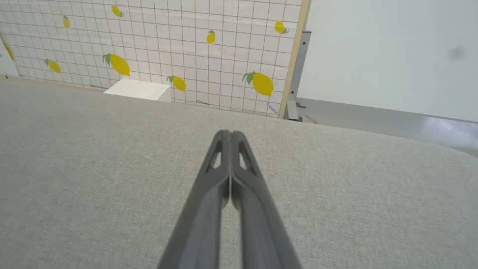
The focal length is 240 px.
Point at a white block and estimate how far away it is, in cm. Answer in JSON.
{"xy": [130, 87], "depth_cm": 98.3}
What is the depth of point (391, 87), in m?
0.99
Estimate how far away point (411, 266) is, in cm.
21.9
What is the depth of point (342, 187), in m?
0.30
